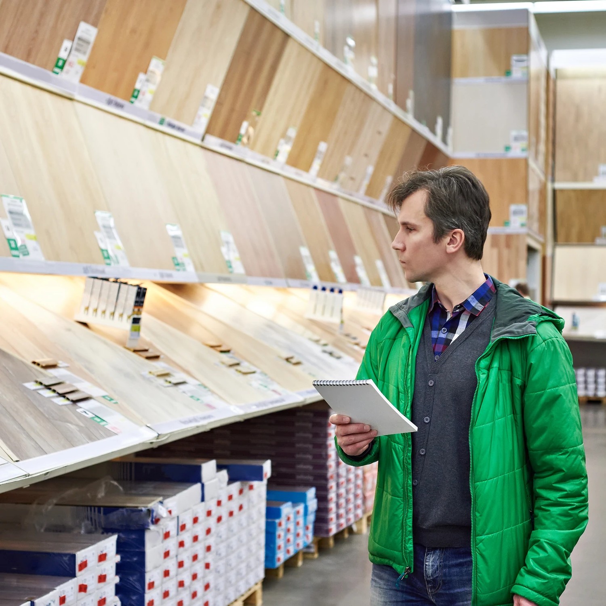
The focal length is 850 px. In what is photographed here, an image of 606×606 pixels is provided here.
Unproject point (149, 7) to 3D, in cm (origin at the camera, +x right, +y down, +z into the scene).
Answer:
(-75, -145, 415)

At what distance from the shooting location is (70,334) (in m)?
3.36

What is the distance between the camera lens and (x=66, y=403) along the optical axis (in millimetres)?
2674

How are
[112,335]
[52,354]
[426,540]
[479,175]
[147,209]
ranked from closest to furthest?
[426,540] → [52,354] → [112,335] → [147,209] → [479,175]

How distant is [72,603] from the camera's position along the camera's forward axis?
2.49 metres

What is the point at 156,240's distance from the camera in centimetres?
425

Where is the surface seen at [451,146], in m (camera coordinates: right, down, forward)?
(1.87, -1.97, 10.64)

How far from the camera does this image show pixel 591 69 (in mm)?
13609

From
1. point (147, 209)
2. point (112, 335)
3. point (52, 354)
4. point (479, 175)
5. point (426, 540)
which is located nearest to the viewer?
point (426, 540)

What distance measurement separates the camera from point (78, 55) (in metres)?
3.88

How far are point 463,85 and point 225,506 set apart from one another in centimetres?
820

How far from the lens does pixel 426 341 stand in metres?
2.00

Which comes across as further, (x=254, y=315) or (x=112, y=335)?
(x=254, y=315)

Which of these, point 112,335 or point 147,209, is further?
point 147,209

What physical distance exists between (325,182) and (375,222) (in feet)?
4.62

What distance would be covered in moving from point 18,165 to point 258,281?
2111 millimetres

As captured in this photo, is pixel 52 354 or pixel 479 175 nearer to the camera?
pixel 52 354

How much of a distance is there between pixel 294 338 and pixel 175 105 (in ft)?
5.15

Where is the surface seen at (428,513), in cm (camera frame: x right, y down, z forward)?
(28, 47, 191)

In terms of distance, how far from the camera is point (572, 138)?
13750 mm

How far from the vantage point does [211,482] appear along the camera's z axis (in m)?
3.47

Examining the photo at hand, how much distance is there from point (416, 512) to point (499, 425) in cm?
28

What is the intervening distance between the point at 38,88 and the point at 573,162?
11552mm
